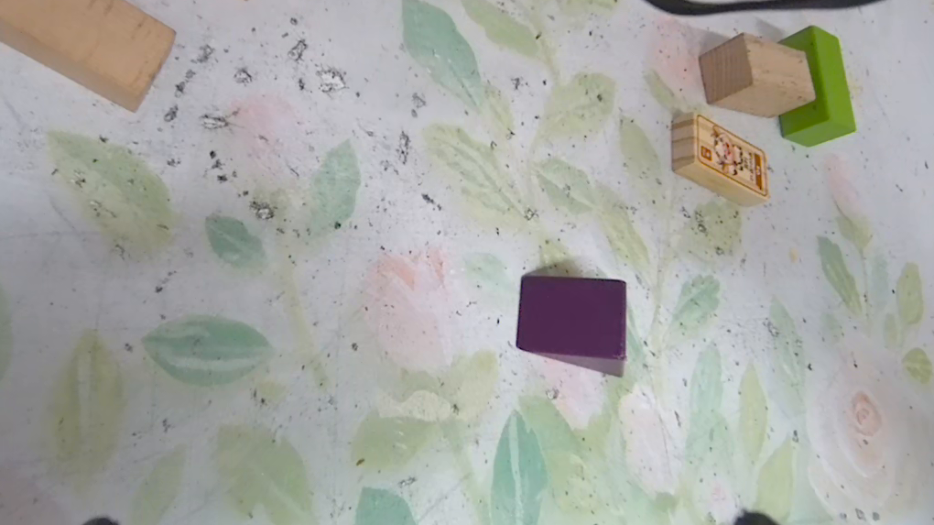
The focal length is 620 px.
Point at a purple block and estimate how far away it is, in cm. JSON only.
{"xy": [571, 310], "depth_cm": 24.7}
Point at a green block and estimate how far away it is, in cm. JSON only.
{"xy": [815, 123], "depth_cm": 37.0}
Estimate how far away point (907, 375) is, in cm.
39.3
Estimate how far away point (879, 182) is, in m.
0.437
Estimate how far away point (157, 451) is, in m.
0.178
